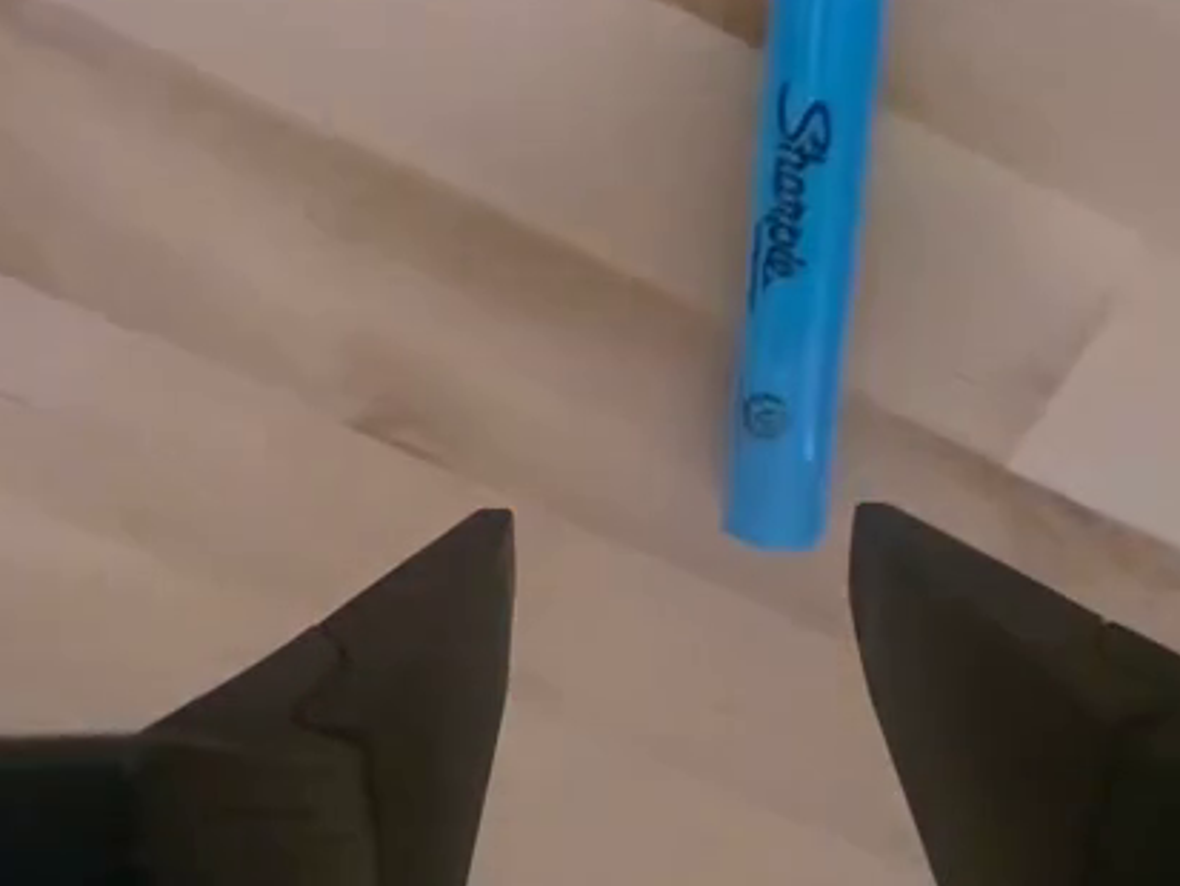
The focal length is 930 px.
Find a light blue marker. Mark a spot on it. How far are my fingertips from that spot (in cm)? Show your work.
Where the fingertips would meet: at (689, 544), depth ~ 10.9 cm
Light blue marker: at (810, 198), depth ~ 13.6 cm
Ahead = object depth - fingertip depth = 13.6 - 10.9 = 2.7 cm
Right of the fingertips ~ 2.0 cm
Down from the fingertips ~ -4.6 cm
Straight-line distance = sqrt(ahead**2 + right**2 + down**2) = sqrt(2.7**2 + 2.0**2 + (-4.6)**2) = 5.7 cm
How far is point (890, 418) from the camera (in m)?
0.17
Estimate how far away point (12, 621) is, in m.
0.20
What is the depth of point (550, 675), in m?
0.19
